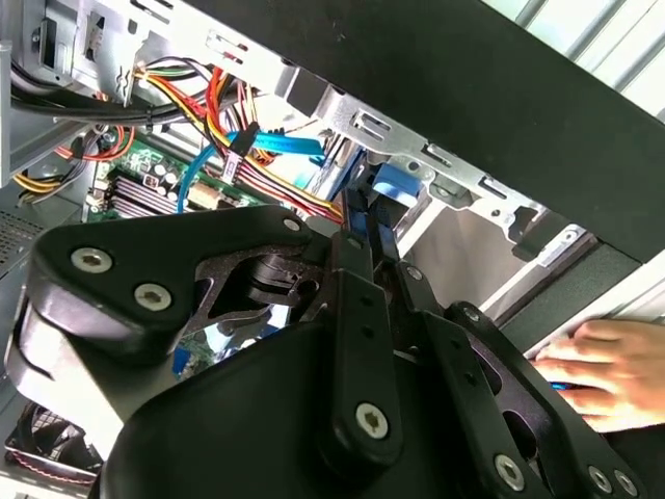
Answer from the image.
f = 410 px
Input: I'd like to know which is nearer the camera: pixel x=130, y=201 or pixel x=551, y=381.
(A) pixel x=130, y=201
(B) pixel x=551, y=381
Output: A
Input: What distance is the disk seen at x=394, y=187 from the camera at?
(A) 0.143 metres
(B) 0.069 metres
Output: A
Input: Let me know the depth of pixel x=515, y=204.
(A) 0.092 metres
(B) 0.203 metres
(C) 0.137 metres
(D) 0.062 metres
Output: C
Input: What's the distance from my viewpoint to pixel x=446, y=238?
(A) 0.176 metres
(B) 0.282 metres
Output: B
